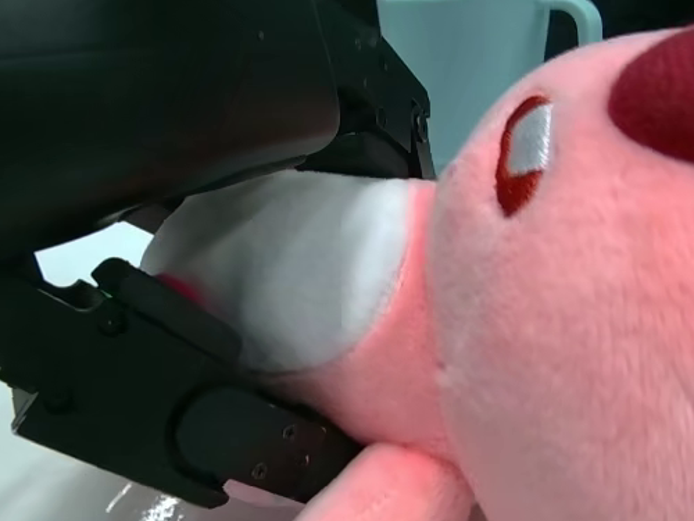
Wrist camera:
Point (x=375, y=316) is less than 200 millimeters from camera, true? Yes or no? -> yes
From where the camera stands, is point (x=263, y=334) or point (x=508, y=470) closer? -> point (x=508, y=470)
Please tell me the depth of point (x=621, y=232) as seen from the camera. Use mm. Roughly is fine. -> ~62 millimeters
What's the z-distance of the doll located at (x=591, y=371) from the camera in mm? Roughly is fine. -> ~62 millimeters
What's the distance from my viewpoint to point (x=683, y=211) in mm? Roughly is fine. -> ~59 millimeters
From this vantage point, how far off is point (x=181, y=47) in mm? Roughly is fine. -> ~68 millimeters
